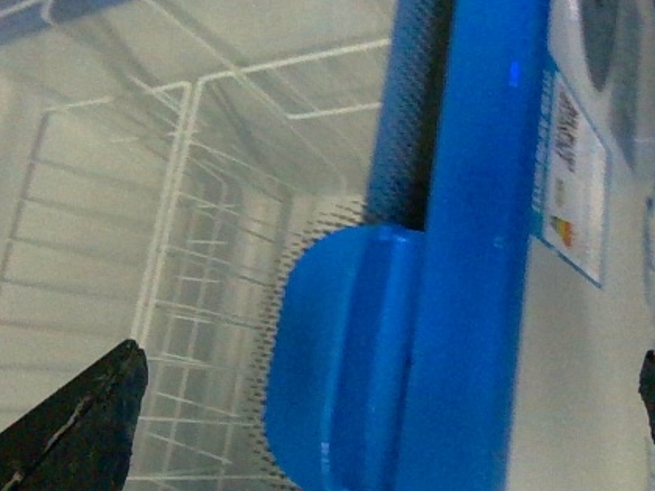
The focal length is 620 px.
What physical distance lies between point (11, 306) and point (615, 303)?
1.791 ft

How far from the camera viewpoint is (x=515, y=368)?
172mm

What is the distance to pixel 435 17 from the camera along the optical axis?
8.18 inches

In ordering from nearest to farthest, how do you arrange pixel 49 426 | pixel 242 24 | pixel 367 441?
pixel 49 426, pixel 367 441, pixel 242 24

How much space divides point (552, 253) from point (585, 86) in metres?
0.07

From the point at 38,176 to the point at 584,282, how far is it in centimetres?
55.3

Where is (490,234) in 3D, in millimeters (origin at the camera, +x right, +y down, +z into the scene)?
(45, -3, 170)

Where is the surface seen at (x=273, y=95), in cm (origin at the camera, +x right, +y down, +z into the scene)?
(-4.2, -11.7, 48.5)

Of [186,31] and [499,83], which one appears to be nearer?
[499,83]

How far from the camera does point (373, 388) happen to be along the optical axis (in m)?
0.17

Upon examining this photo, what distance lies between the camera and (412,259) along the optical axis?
0.18m

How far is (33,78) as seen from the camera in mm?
577

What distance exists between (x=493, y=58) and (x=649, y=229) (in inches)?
8.13

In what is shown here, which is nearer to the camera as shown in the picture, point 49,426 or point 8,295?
point 49,426

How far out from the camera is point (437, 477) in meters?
0.16

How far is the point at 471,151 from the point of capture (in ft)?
0.59

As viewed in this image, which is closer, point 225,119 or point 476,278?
point 476,278

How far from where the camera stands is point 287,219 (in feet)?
2.21

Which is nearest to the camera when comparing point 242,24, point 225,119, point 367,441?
point 367,441

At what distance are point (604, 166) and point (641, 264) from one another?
9.3 centimetres

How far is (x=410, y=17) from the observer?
216mm

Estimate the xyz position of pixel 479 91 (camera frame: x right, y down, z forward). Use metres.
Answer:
(0.045, -0.046, 0.184)
